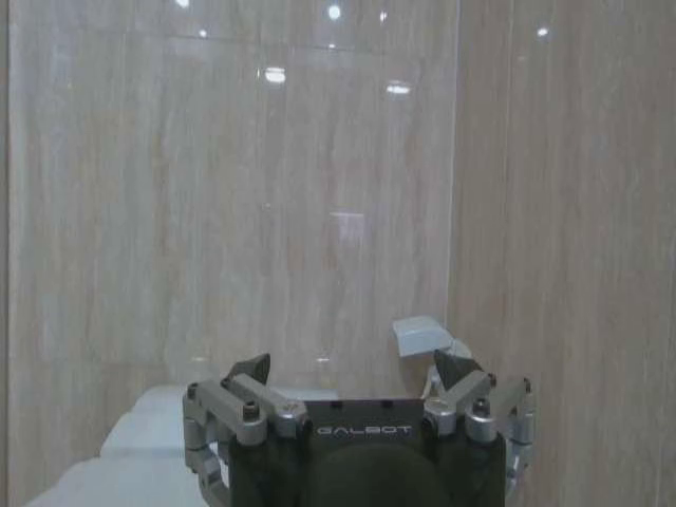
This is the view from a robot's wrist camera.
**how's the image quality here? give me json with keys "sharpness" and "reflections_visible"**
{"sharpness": "somewhat soft", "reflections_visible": true}

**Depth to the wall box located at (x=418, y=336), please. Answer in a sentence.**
The distance between the lens and the wall box located at (x=418, y=336) is 72 cm.

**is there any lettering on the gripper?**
yes, on its dark body

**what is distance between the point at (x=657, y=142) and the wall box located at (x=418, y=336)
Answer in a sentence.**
In the real scene, the point at (x=657, y=142) and the wall box located at (x=418, y=336) are separated by 46 cm, point to point.

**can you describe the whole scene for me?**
a dark gripper with silver linkages sits at the bottom of the view, facing glossy beige stone-look walls that reflect small bright lights. there's a smooth white object at the lower left and a small white boxy thing near the wall just right of centre.

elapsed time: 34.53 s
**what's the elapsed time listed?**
the elapsed time is 34.53 s.

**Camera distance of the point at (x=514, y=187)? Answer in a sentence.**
The point at (x=514, y=187) has a depth from the camera of 57 cm.

